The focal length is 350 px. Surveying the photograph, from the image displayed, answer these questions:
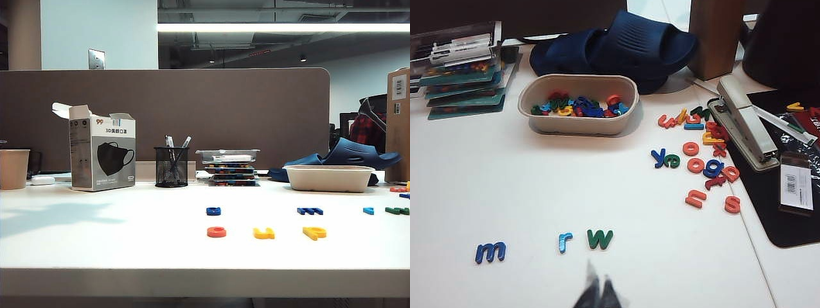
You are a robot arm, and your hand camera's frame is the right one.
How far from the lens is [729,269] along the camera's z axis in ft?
1.31

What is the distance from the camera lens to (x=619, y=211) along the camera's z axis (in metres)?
0.47

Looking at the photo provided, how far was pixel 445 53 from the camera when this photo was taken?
65.0cm

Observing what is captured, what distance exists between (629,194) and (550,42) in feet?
1.29

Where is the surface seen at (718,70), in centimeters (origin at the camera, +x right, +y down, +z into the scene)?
(19.2, -15.4, 64.4)

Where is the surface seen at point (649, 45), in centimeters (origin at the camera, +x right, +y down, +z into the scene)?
(5.6, -17.9, 57.8)

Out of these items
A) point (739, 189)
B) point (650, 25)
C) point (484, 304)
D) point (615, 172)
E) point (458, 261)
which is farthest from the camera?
point (650, 25)

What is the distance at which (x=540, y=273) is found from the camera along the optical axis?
1.382 feet

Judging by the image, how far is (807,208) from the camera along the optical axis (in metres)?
0.42

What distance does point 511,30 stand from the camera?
2.468 ft

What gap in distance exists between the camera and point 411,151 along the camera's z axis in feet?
1.92

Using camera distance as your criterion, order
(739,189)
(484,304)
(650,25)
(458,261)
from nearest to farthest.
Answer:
(484,304) < (458,261) < (739,189) < (650,25)

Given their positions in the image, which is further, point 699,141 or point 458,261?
point 699,141

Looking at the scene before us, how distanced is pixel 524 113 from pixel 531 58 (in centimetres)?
20.2

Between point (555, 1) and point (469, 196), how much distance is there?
428 millimetres

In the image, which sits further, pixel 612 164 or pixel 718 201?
pixel 612 164

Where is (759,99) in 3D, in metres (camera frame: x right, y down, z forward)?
(0.247, -0.093, 0.593)

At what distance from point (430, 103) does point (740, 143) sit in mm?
535

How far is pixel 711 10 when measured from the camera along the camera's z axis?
0.55 meters

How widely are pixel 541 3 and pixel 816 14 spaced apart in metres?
0.50

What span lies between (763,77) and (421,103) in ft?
2.05

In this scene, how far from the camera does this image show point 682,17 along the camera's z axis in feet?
2.70

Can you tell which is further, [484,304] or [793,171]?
[793,171]
